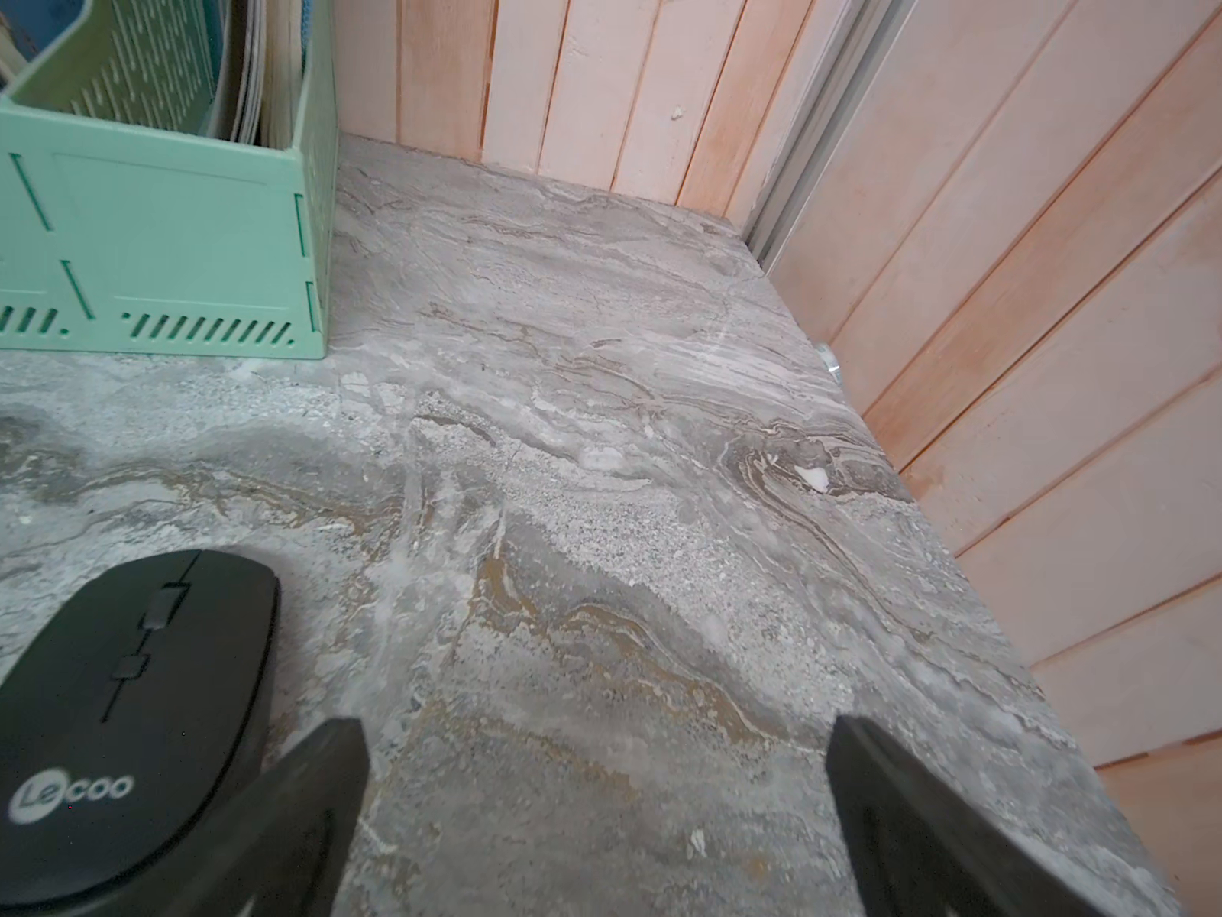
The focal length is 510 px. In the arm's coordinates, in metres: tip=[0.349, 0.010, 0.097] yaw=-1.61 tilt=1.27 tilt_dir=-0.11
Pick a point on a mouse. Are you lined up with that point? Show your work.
Mouse: at (114, 740)
Where the gripper would land if it went straight down: (530, 847)
Offset right in the picture ≈ -0.107 m
Offset up in the picture ≈ 0.009 m
Picture right, in the arm's axes = (cos(yaw), sin(yaw)) = (cos(-1.61), sin(-1.61)) = (-0.039, -0.999)
Picture up, in the arm's axes = (-sin(yaw), cos(yaw)) = (0.999, -0.039)
Move = offset right × picture right + offset up × picture up = -0.107 × (-0.039, -0.999) + 0.009 × (0.999, -0.039) = (0.013, 0.107) m
Target = tip + move = (0.349, 0.010) + (0.013, 0.107) = (0.362, 0.117) m
Distance to move = √(0.013² + 0.107²) = 0.108 m
Lined up (within 0.02 m)? 0.108 ≥ 0.02, so no
